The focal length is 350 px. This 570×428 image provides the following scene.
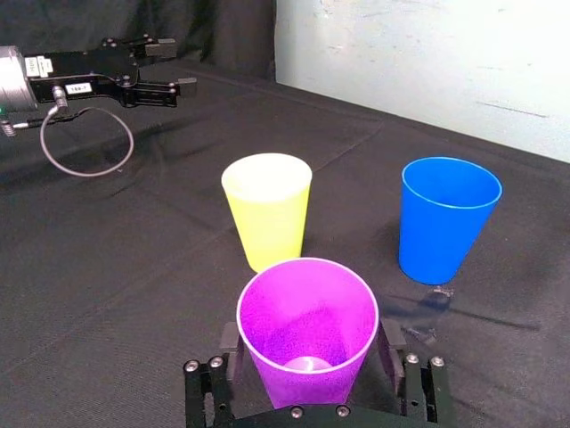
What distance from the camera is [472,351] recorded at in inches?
8.94

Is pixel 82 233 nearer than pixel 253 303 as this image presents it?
No

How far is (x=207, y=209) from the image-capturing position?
36.0 centimetres

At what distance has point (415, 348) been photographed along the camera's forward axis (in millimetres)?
230

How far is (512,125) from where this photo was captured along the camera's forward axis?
0.66 metres

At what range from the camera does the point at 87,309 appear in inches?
10.45

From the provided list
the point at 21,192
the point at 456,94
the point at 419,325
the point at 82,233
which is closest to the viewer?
the point at 419,325

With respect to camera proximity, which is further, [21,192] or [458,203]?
[21,192]

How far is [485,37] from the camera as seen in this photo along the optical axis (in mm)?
622

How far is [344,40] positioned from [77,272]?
775 mm

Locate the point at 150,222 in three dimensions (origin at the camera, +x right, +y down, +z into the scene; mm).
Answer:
(-137, 3, 347)

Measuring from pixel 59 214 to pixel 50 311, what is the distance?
136 mm

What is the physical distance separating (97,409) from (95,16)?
744 mm

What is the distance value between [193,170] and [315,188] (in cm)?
15.1

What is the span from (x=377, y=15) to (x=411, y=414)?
807mm

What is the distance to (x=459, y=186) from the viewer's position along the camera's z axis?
0.27m

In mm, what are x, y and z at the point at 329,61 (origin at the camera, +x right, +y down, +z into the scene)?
(105, -400, 882)

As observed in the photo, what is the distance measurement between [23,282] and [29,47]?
575mm

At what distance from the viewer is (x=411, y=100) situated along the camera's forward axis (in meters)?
0.78

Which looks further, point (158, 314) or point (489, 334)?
point (158, 314)

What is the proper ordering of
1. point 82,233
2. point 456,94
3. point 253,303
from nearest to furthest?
point 253,303
point 82,233
point 456,94

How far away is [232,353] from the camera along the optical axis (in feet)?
0.51

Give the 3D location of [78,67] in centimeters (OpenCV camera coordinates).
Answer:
(-20.2, -14.7, 33.5)
